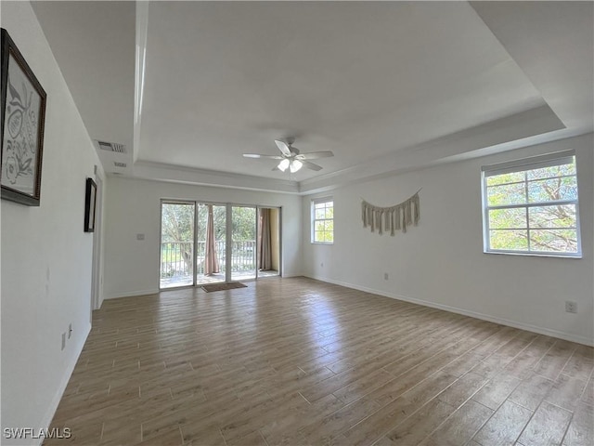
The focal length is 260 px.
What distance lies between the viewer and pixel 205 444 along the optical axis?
153 cm

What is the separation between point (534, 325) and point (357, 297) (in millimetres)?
2499

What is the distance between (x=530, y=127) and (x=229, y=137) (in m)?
3.68

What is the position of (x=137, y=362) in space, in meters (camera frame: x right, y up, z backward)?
(-1.51, -1.32, -2.47)

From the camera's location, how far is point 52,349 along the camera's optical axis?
5.70 ft

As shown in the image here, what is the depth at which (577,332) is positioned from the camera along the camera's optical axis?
9.72 ft

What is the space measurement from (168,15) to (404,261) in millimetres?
4691

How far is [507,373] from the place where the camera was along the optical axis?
2303 mm

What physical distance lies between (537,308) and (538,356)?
2.90 feet

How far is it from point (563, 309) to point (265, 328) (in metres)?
3.57

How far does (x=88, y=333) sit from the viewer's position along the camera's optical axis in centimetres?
311

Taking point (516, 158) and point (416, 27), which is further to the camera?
point (516, 158)

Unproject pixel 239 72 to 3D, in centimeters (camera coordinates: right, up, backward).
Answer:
(-48, 126, -218)

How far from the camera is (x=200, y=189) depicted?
19.3 ft

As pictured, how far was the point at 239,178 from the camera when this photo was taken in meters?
6.00

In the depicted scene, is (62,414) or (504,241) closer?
(62,414)

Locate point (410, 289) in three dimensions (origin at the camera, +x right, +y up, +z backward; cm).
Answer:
(205, -120, -470)

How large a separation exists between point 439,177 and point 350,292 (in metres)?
2.77

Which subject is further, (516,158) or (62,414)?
(516,158)

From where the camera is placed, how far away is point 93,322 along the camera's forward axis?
3494 mm

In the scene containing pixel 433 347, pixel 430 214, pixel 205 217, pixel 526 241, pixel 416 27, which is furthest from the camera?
pixel 205 217

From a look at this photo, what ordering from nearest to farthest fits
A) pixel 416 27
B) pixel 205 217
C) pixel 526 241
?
pixel 416 27, pixel 526 241, pixel 205 217

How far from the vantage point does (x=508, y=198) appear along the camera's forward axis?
360cm
